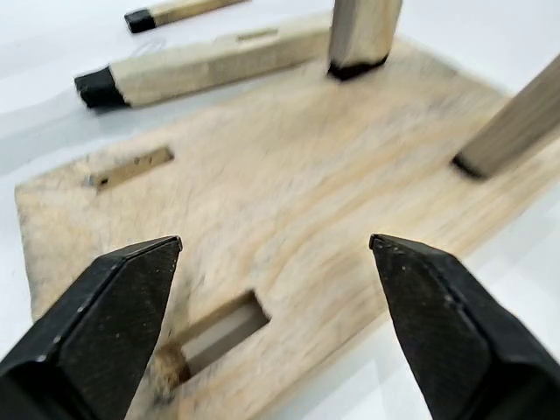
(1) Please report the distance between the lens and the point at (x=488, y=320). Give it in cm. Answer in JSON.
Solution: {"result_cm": 5.3}
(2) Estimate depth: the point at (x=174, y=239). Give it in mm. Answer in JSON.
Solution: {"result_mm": 97}
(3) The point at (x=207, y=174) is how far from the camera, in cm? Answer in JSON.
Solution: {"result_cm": 13.2}
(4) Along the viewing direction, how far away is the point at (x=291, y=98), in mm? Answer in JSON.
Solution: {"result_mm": 163}
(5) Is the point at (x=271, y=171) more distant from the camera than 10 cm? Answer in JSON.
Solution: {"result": true}
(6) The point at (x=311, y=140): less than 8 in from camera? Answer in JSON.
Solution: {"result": true}
